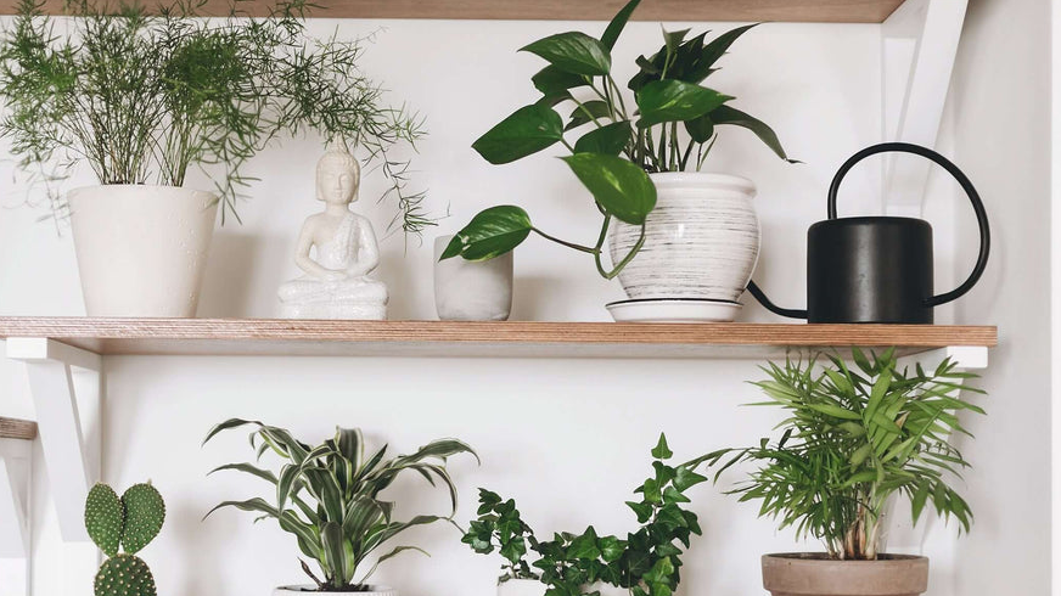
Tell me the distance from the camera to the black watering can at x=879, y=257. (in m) Roughly 1.63 meters.
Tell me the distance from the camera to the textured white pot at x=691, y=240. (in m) Roughly 1.61 meters.
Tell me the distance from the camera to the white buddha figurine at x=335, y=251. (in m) Roughly 1.65 meters.
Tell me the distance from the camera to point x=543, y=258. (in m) Roughly 1.81 meters.
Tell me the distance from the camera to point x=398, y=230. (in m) Roughly 1.80 meters.
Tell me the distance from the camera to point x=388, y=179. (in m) Roughly 1.80 meters.
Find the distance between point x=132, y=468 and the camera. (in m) Roughly 1.78 meters.
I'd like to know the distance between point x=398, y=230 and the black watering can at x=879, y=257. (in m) Roughly 0.48 meters.
